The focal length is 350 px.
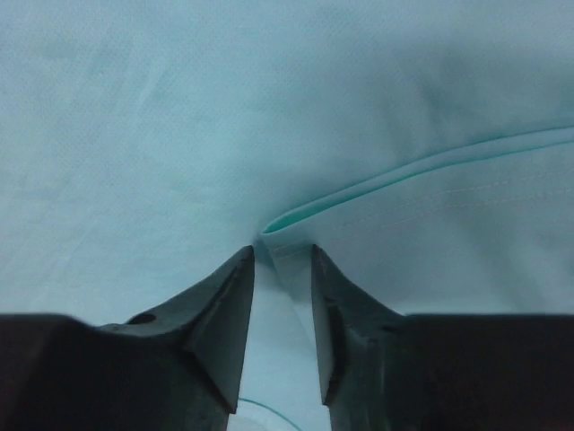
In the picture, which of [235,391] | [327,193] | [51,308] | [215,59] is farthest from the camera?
[51,308]

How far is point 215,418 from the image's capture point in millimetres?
79

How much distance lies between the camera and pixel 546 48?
0.124m

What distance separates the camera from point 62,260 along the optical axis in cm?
15.7

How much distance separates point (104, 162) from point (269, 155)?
66 millimetres

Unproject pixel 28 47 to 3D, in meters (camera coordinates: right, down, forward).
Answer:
(-0.093, -0.058, 0.122)

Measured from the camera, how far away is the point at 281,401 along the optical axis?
0.642 ft

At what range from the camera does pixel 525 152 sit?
0.139m

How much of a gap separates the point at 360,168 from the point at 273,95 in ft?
0.145

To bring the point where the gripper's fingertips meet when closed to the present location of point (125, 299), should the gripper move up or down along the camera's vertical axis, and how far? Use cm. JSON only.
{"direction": "down", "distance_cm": 2.2}

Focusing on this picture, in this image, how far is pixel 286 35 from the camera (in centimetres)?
12.1

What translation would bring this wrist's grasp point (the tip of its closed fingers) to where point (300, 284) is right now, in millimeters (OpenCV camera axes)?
(8, 14, 14)

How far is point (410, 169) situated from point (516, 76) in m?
0.049

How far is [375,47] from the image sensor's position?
12.3 cm

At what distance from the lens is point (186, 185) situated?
14.3cm

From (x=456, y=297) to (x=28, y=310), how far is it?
0.206m

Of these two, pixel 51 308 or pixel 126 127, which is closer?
pixel 126 127

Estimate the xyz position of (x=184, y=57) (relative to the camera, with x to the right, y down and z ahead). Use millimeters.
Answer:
(-39, -55, 124)

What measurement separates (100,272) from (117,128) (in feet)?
0.223

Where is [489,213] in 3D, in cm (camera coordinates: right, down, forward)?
(8.3, 0.0, 15.0)

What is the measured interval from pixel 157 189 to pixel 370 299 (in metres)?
0.098

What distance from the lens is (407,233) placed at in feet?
0.502

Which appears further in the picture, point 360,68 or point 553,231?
point 553,231

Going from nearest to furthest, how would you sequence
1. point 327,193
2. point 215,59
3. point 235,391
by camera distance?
point 235,391
point 215,59
point 327,193

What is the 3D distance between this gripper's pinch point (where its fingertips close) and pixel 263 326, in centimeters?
4.5

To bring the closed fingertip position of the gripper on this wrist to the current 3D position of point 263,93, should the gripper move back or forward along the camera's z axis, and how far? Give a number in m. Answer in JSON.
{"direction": "back", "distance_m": 0.020}

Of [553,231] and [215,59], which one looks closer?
[215,59]
